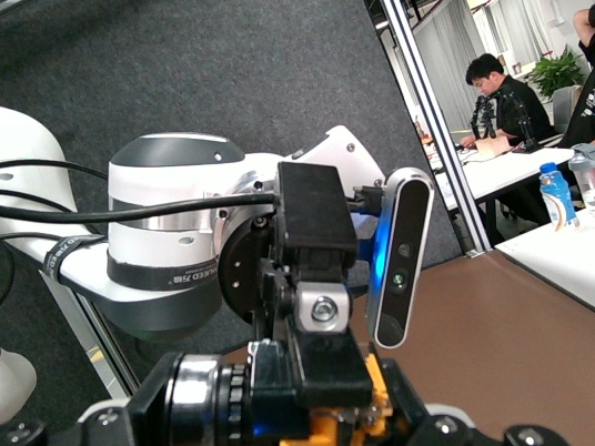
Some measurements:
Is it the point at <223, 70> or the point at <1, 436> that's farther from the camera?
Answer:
the point at <223, 70>
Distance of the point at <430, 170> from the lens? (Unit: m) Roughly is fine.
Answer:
1.3m
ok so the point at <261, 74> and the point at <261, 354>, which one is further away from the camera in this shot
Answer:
the point at <261, 74>
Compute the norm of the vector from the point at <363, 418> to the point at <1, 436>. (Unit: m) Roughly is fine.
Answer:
0.1m
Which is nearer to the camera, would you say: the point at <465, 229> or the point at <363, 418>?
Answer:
the point at <363, 418>
